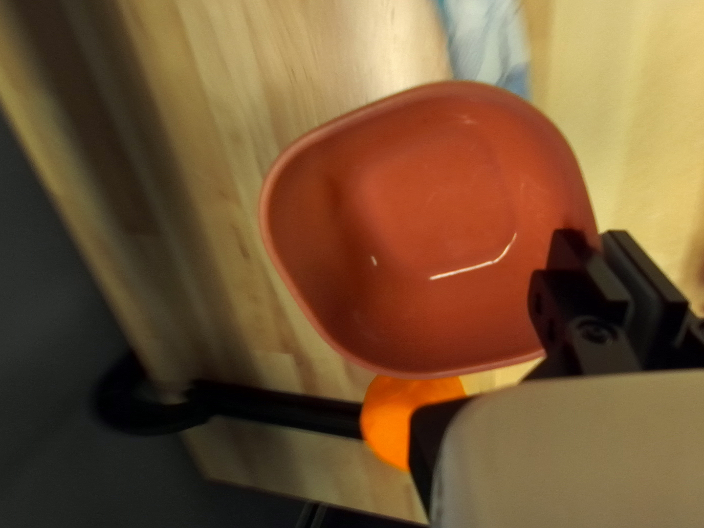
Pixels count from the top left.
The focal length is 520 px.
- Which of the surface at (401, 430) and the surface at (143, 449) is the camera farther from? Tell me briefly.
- That would be the surface at (143, 449).
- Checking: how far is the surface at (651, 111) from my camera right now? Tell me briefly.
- 217 mm.
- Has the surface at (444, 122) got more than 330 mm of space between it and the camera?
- no
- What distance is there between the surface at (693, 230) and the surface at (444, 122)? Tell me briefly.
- That's roughly 157 mm.
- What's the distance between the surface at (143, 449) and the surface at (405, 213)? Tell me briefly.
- Estimated: 444 mm.
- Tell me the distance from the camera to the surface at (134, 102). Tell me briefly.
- Estimated at 309 mm.
